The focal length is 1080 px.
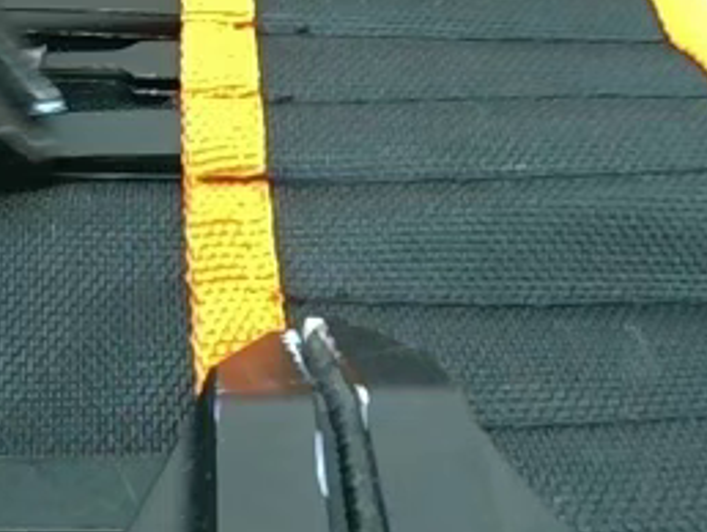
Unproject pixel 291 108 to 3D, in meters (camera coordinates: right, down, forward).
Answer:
(-0.008, -0.019, 0.134)

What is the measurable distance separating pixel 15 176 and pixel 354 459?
0.070 meters

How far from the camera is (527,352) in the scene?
0.376 ft

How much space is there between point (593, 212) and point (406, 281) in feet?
0.076

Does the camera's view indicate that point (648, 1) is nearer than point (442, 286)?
No

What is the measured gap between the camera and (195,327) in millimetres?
112

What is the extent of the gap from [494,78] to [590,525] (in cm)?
6.1

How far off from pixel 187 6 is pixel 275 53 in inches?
0.63

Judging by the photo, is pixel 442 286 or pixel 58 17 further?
pixel 58 17

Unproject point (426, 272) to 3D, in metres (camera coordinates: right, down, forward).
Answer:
(0.007, 0.001, 0.120)

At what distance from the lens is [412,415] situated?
7.6 centimetres

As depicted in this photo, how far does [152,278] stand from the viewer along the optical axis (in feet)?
0.384

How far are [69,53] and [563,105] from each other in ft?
0.211

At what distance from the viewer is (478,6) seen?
155 mm

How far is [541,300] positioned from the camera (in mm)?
120

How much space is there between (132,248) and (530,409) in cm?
4.6

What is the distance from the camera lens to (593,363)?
11.5 cm

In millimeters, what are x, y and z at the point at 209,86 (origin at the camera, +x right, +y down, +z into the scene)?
(-18, -22, 136)

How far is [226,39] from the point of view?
144mm

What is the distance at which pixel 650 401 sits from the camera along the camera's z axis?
4.41 inches
